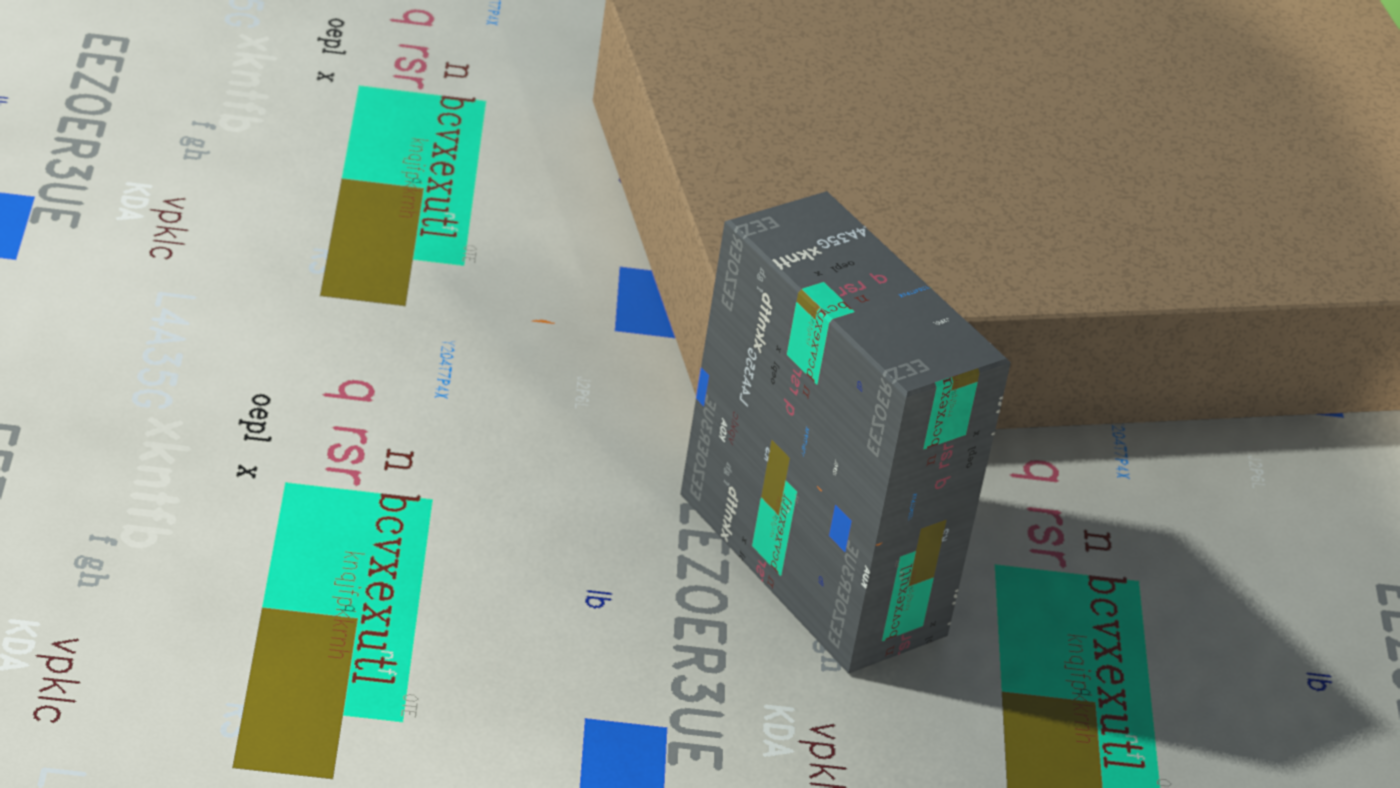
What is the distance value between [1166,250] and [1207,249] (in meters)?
0.011

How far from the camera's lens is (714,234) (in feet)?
2.878

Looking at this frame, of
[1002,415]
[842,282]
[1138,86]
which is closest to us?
[842,282]

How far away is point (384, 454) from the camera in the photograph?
85.2 centimetres

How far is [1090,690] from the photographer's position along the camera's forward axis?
0.819m

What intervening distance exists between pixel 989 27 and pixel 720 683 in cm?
24.2

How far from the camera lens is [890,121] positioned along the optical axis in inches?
36.46

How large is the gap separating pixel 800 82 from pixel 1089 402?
118mm

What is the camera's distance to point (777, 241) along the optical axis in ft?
2.621

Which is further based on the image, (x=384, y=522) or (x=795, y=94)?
(x=795, y=94)

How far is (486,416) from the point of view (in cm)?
86.8

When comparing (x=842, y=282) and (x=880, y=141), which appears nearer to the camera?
(x=842, y=282)

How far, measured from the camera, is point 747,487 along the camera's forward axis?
2.712 feet

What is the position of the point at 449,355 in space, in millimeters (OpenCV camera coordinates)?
(-62, -9, 885)

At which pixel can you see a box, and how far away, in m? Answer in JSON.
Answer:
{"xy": [841, 428], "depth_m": 0.787}

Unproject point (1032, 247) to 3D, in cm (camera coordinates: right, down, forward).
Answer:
(8.2, -3.6, 89.0)

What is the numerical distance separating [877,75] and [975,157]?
41 millimetres

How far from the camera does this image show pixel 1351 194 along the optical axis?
927 mm
